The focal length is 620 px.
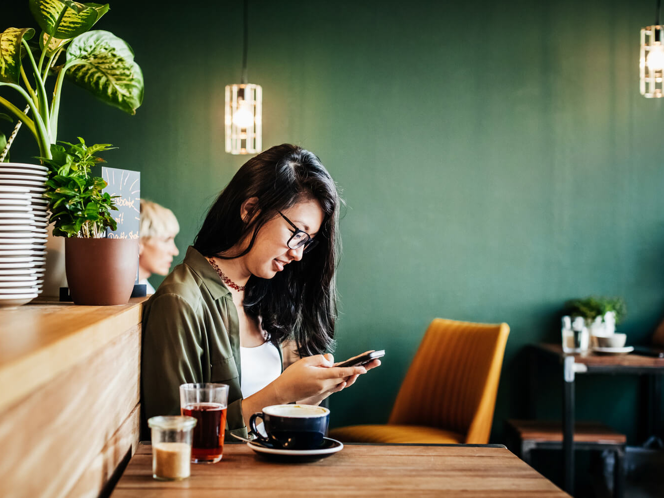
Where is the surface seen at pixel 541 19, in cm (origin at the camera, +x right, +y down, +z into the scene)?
(130, -142, 387)

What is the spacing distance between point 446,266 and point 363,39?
149 cm

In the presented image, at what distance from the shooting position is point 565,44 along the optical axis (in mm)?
3876

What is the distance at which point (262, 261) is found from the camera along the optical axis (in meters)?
1.72

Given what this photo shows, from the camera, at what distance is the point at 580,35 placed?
12.7ft

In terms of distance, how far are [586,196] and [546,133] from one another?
18.0 inches

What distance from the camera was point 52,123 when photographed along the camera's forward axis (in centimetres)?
152

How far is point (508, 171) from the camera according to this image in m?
3.85

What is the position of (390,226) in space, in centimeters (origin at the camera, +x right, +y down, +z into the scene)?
(36, -14, 382)

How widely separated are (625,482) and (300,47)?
3.21 m

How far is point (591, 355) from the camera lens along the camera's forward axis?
320cm

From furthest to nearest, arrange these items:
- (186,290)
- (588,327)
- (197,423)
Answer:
1. (588,327)
2. (186,290)
3. (197,423)

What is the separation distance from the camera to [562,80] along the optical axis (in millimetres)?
3872

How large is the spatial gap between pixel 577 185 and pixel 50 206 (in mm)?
3411

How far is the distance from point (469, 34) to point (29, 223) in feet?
11.0

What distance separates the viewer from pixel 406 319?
150 inches

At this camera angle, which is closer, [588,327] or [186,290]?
[186,290]

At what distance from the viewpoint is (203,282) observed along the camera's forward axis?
157 centimetres

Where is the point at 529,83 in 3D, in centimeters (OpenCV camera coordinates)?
(122, -103, 386)

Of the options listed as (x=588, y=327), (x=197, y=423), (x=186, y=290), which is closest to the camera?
(x=197, y=423)

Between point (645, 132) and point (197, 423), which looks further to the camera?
point (645, 132)

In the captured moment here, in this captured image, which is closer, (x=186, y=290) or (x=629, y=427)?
(x=186, y=290)

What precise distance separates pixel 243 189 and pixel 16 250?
0.76 m
